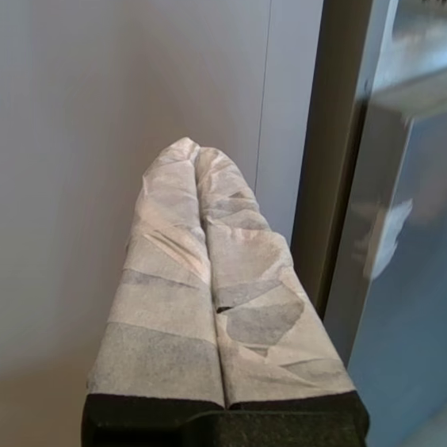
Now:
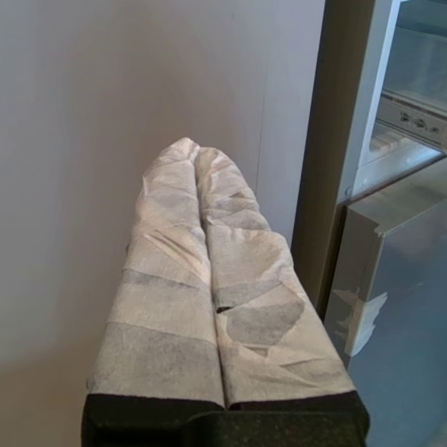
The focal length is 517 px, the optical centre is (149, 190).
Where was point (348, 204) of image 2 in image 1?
[367, 99]
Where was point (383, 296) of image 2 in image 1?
[408, 204]
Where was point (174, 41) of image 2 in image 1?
out of view
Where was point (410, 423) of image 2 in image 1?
[427, 381]
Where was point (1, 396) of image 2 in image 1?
out of view
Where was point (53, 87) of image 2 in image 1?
out of view
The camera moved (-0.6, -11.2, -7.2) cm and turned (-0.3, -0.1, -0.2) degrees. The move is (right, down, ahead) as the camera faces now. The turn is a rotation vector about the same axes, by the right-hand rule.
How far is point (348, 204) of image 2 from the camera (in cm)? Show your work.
Same point in image 1: (367, 99)
Lens distortion: small
With the camera's turn undone = (367, 99) rotated by (0.3, 0.1, 0.2) degrees = (369, 97)
Disparity in y = 97 − 204 = -107 px
Pixels from centre = 97 − 190 = -93 px
Depth = (focal length × move down − pixels from centre × move ahead) / disparity = (517 × (-11.2) − (-93) × (-7.2)) / (-107) = (-5790.4 − 669.6) / (-107) = -6460 / (-107) = 60.4 cm
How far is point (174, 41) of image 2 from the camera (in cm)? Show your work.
Same point in image 1: out of view, so can't triangulate
Depth by eye ≈ 39.3 cm
